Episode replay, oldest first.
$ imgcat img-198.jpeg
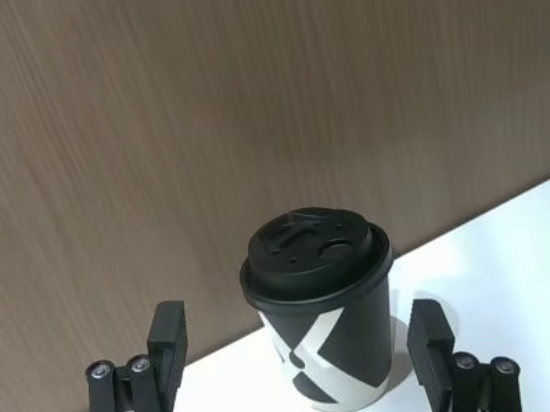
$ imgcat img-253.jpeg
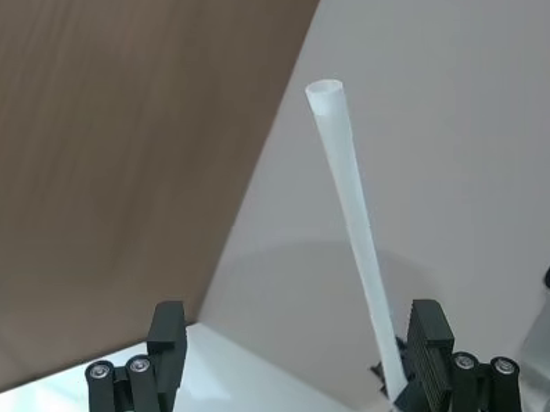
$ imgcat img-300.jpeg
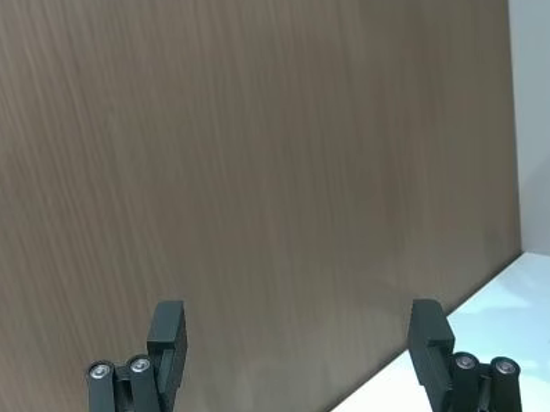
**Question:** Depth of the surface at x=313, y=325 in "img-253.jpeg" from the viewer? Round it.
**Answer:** Roughly 33 inches from the viewpoint.

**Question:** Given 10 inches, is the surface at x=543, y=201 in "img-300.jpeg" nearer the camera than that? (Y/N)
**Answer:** N

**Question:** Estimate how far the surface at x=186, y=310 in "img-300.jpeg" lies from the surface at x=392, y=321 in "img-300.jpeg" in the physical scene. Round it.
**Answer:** ~11 inches

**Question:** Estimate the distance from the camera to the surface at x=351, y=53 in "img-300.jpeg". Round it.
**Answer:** Looks like 20 inches.

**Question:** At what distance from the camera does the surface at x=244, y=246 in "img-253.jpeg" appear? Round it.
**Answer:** The surface at x=244, y=246 in "img-253.jpeg" sits about 34 inches away.

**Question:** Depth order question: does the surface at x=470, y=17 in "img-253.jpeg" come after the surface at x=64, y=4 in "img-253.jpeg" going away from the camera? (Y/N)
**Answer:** Y

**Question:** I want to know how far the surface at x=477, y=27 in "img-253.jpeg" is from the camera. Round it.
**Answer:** Roughly 28 inches.

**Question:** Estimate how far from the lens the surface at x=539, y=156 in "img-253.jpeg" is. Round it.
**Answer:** Roughly 27 inches.

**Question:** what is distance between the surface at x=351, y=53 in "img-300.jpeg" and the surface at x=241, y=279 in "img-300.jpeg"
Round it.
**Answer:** Looks like 9 inches.

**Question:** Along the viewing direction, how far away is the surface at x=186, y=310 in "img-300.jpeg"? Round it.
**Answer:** It's roughly 16 inches from the lens.

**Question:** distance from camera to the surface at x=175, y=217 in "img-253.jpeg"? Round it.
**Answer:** It's about 28 inches away.

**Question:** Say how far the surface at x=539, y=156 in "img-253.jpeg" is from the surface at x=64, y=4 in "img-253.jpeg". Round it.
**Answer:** They're about 22 inches apart.

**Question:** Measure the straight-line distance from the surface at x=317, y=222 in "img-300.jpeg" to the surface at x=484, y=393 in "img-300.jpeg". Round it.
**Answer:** roughly 14 inches

